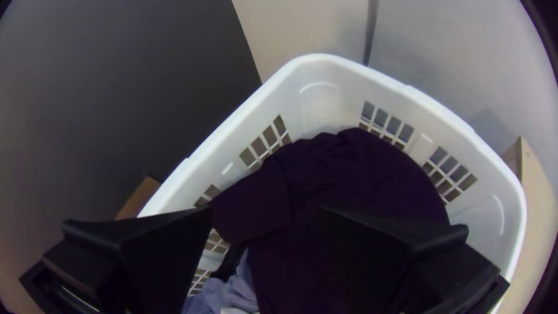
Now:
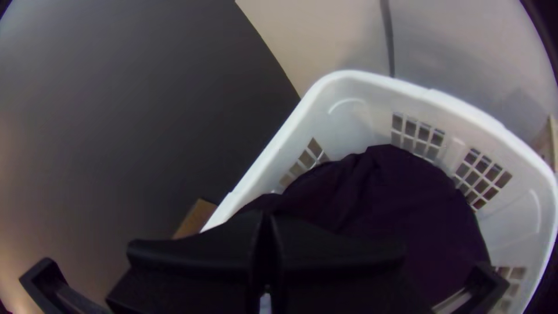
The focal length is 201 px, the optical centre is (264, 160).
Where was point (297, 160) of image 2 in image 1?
[261, 135]
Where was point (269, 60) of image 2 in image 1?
[240, 42]
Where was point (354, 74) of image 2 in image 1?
[333, 59]
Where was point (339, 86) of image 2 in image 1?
[315, 68]
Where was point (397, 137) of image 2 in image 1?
[364, 128]
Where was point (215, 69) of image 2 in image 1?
[184, 42]
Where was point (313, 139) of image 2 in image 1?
[279, 117]
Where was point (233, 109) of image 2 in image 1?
[194, 86]
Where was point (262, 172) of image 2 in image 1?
[223, 141]
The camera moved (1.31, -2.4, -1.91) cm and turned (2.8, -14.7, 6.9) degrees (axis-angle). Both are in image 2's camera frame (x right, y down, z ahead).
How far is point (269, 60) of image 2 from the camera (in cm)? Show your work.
Same point in image 1: (240, 42)
Lens distortion: too large to triangulate
Depth by eye: about 83.2 cm
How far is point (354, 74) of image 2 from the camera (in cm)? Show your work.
Same point in image 1: (333, 59)
Lens distortion: too large to triangulate
Depth by eye: about 23.5 cm
